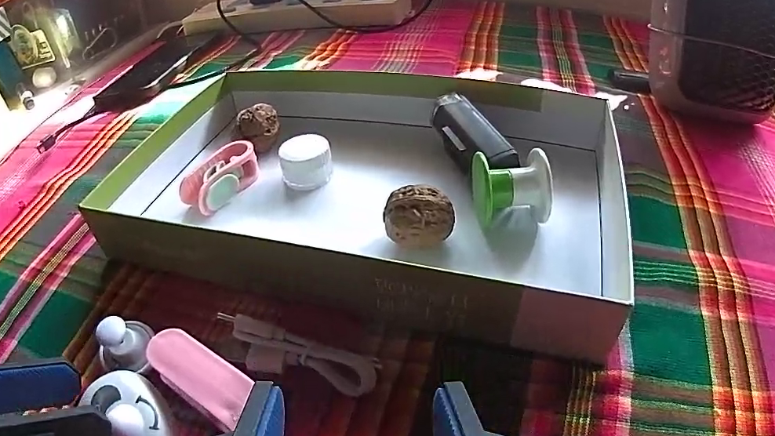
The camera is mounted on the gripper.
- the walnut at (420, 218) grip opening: 3 cm
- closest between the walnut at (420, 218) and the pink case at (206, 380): the pink case
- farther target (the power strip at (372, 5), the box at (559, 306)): the power strip
